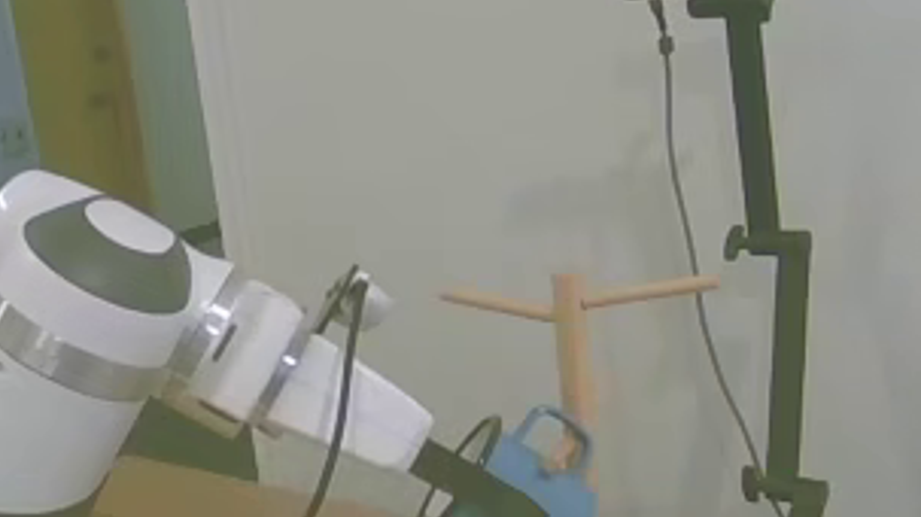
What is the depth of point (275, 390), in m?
0.596
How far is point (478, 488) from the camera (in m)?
0.673
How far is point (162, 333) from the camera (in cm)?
56.5
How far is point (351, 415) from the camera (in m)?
0.584
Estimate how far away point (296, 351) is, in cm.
59.8
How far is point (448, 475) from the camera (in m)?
0.668
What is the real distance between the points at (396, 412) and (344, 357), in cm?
3.7
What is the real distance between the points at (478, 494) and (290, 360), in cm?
15.0
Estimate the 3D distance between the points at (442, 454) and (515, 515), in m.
0.057
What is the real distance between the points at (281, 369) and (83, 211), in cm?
12.5
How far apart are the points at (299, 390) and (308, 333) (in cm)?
3.1
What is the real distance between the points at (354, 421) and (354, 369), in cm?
2.5
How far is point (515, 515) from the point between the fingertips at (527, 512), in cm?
1.3
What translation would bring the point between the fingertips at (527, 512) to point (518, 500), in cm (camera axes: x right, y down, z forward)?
-0.7, -0.8, -0.9
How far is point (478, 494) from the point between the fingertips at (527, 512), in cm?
3.6
